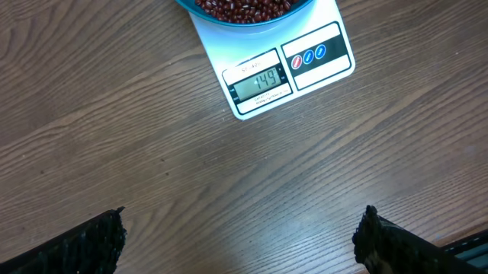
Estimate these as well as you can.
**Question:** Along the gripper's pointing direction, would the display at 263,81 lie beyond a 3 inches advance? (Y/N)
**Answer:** Y

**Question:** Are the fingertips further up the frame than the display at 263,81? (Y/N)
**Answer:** N

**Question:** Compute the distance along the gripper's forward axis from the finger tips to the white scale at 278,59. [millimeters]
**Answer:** 222 millimeters

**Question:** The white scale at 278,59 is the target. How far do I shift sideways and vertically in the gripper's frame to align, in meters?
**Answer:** 0.039 meters to the right, 0.028 meters up

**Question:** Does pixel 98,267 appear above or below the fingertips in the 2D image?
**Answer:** below

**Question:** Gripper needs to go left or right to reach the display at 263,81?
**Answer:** right

